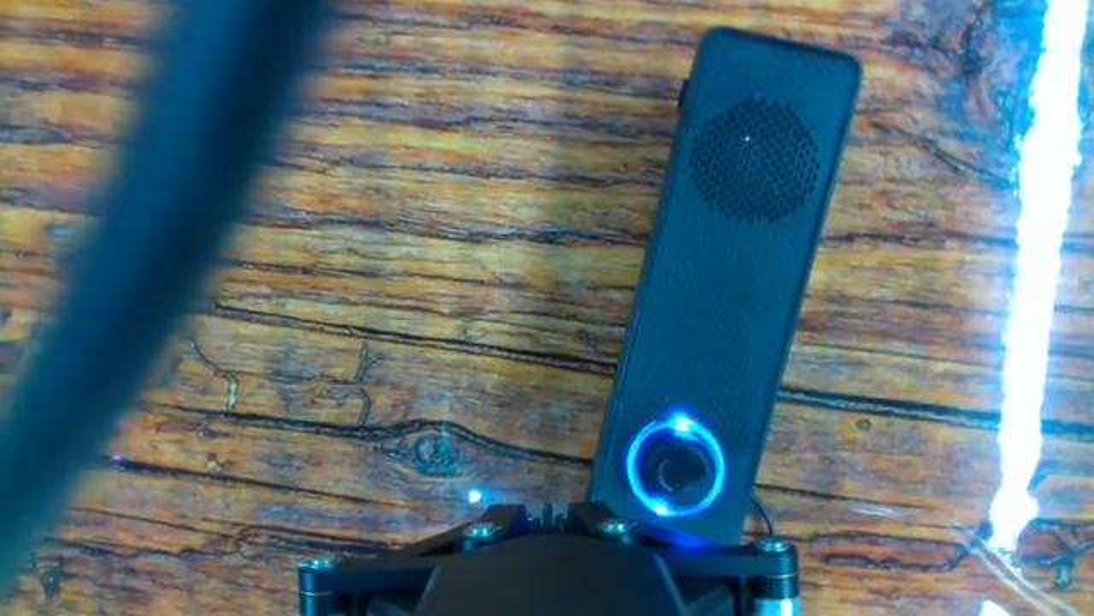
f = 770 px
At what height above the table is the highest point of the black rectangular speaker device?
63 millimeters
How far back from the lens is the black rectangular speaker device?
276 millimeters
